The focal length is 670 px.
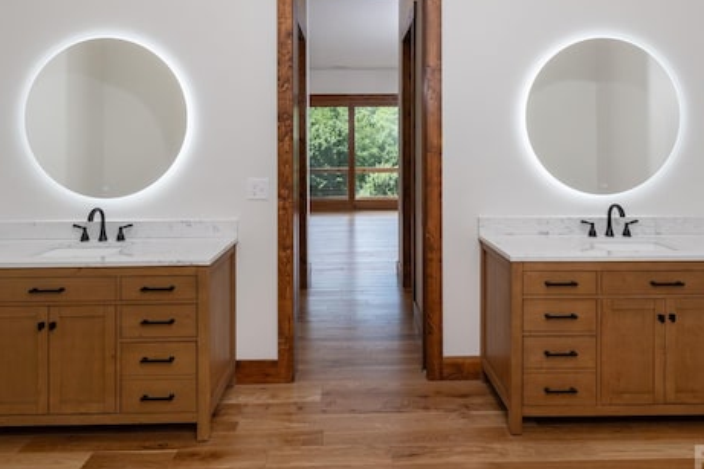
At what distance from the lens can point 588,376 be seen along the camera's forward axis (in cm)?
280

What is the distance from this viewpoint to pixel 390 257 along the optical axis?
7.47 m

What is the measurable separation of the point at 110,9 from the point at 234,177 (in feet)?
3.40

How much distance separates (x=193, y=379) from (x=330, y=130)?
10.2m

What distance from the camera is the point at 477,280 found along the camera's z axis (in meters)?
3.49

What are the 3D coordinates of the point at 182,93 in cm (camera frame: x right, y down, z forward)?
(-86, -71, 337)

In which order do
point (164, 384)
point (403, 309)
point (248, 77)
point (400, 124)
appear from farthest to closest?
point (400, 124), point (403, 309), point (248, 77), point (164, 384)

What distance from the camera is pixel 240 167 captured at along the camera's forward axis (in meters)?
3.41

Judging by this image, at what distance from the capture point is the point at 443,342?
3.49m

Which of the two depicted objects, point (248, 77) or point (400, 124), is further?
point (400, 124)

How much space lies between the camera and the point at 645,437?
9.09 feet

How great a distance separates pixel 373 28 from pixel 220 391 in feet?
22.3

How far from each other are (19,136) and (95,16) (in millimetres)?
714

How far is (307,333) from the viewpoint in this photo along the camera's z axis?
4.40 meters

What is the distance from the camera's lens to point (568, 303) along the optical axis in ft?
9.14

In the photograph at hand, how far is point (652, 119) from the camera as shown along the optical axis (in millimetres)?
3438

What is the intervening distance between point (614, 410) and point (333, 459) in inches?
47.1

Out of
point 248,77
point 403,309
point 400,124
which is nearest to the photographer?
point 248,77

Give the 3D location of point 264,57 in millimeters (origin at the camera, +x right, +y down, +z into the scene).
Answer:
(-440, -897, 3361)

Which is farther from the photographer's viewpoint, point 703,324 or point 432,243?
point 432,243

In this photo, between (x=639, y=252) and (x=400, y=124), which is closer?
(x=639, y=252)

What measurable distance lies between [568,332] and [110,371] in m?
1.89

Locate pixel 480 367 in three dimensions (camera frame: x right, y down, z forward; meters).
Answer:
(0.67, 0.69, 3.49)
